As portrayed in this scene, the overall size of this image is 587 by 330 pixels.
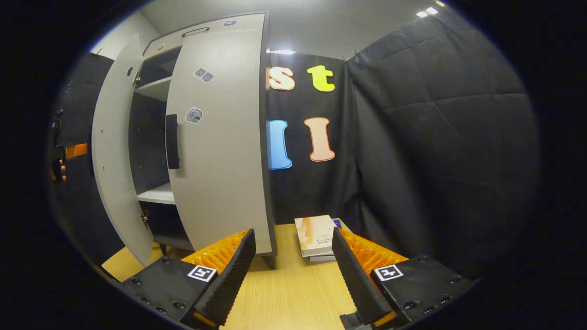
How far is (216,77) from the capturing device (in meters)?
0.336

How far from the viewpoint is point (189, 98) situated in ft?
1.064

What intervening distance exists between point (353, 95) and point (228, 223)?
1166 millimetres

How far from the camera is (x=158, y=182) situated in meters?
0.539

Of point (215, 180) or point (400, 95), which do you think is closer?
point (215, 180)

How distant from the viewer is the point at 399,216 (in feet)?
2.414

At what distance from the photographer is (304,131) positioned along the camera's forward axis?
948 millimetres

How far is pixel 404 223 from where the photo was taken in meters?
0.696

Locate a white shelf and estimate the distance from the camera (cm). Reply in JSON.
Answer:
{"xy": [156, 195], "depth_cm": 44.0}

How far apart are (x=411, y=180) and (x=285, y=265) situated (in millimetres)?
743

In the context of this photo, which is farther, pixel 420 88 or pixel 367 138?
pixel 367 138

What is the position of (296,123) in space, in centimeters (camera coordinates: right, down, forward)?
(1.8, -27.3, 93.3)

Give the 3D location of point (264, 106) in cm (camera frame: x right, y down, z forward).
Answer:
(-7.3, -16.9, 38.8)

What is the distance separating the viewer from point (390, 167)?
80.7 cm

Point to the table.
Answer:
[292, 296]

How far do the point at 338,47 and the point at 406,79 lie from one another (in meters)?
0.789

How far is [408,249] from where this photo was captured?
639mm

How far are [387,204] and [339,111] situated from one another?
2.470 ft

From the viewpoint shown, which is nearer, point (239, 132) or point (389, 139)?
point (239, 132)
